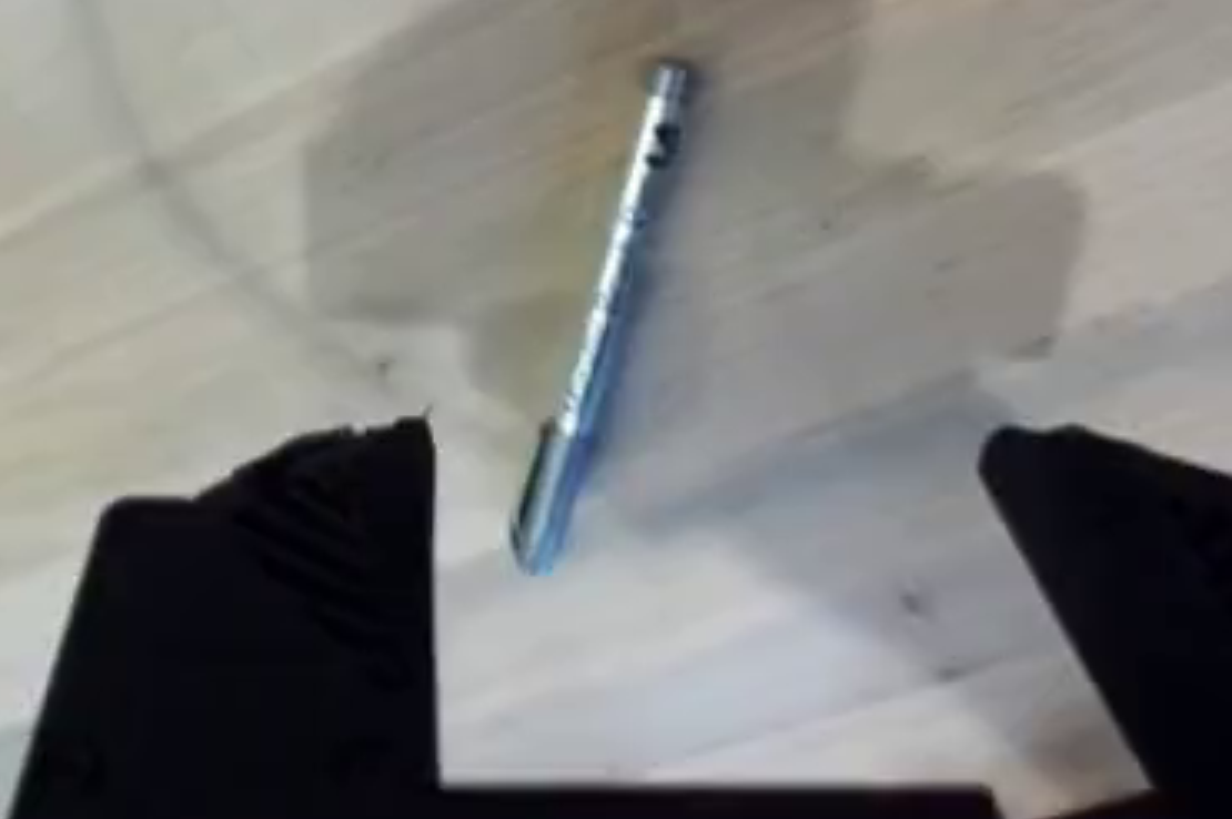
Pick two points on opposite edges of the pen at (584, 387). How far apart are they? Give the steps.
Actual size ≈ 14.1 cm
Edge pixels: (528, 572), (686, 60)
Size in pixels = √((686 - 528)² + (572 - 60)²) = 536 px
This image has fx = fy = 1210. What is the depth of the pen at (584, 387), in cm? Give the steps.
Distance = focal length · actual size / size in pixels = 1210 · 14.1 / 536 = 31.8 cm
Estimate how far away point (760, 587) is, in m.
0.34
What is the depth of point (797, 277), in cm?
30.4
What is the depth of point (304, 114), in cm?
30.2
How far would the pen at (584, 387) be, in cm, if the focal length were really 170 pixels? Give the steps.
Distance = focal length · actual size / size in pixels = 170 · 14.1 / 536 = 4.5 cm
